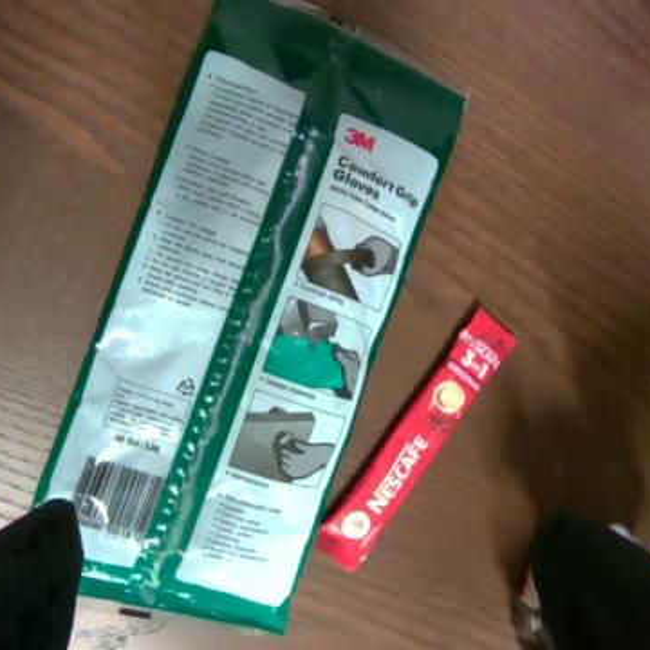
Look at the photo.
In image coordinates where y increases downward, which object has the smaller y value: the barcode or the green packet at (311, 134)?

the green packet

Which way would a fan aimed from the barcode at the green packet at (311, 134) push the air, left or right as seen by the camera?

right

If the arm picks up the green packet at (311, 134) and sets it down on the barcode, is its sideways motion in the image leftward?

yes

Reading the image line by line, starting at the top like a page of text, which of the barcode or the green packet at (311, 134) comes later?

the barcode

